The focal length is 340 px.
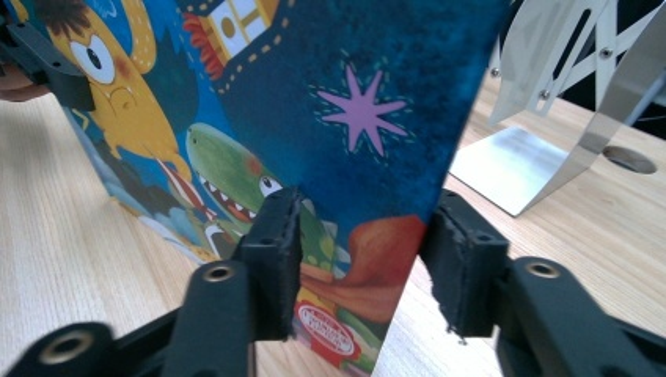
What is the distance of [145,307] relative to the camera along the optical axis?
191mm

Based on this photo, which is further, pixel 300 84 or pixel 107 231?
pixel 107 231

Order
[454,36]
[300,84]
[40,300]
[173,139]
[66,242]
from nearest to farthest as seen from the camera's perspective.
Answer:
1. [454,36]
2. [300,84]
3. [173,139]
4. [40,300]
5. [66,242]

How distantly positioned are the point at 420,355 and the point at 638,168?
0.317 m

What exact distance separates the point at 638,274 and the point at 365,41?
0.281m

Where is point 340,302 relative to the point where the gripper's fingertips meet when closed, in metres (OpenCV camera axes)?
(-0.006, 0.033, 0.007)

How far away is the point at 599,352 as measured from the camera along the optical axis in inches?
1.89

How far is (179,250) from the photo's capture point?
22.0 centimetres

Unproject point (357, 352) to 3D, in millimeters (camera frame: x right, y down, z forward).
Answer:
(10, 69, 143)

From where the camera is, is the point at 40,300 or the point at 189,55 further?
the point at 40,300

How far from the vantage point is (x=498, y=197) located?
0.281m

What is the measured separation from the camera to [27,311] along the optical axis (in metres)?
0.184

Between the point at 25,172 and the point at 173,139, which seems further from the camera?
the point at 25,172

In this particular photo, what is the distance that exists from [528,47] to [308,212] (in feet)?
0.963

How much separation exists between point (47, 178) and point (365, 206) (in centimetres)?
29.0

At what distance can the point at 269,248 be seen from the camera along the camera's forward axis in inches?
2.68

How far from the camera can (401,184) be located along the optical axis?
76 millimetres

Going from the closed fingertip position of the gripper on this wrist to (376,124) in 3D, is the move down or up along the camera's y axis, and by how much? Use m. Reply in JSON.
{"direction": "up", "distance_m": 0.020}

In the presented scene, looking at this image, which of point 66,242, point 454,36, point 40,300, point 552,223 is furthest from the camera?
point 552,223

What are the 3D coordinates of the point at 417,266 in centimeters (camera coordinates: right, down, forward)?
(5.6, 5.2, 22.7)

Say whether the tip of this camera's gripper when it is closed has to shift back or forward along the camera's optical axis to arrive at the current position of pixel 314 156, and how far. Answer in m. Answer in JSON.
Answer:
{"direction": "back", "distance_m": 0.026}

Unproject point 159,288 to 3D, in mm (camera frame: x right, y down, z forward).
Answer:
(-102, 59, 200)

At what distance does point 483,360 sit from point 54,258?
26.0 cm

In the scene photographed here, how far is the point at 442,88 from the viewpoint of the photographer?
0.061 metres

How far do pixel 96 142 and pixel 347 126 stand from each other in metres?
0.183

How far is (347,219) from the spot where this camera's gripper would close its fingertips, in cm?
2.3

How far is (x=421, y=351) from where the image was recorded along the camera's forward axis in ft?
0.607
